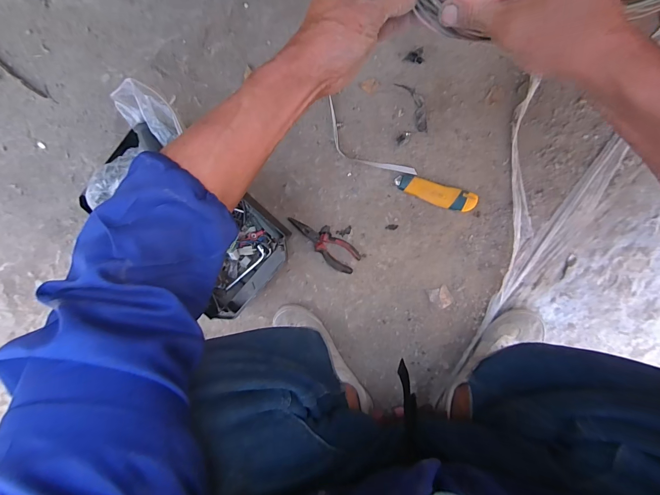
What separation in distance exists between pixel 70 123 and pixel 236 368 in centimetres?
68.1

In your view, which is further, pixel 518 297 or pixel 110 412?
pixel 518 297

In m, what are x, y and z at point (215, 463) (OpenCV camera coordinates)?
(-0.079, 0.149, 0.222)

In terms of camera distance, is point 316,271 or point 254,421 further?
point 316,271

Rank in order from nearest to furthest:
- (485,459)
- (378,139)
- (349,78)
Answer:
1. (349,78)
2. (485,459)
3. (378,139)

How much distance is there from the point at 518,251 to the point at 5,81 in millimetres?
1073

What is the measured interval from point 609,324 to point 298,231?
629 mm

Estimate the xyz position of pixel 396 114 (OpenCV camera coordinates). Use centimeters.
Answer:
(12.6, -25.2, 61.3)

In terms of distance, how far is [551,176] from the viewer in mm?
615

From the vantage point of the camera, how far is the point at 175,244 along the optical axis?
0.262 m

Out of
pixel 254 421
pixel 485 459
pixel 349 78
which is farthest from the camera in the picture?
pixel 485 459

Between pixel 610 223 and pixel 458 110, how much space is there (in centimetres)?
37.1

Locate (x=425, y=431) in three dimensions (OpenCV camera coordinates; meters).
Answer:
(0.146, 0.281, 0.494)

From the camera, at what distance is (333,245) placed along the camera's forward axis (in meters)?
0.643

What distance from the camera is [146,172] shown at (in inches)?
9.77

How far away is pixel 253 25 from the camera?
0.613 meters

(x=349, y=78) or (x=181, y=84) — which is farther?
(x=181, y=84)

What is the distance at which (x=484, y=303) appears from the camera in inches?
25.29

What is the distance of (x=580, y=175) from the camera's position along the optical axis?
61.7cm

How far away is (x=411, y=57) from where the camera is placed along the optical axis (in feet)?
1.990

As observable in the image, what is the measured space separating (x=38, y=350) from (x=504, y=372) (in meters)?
0.521

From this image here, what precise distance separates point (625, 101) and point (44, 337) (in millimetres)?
418

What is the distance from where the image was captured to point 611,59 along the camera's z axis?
8.77 inches
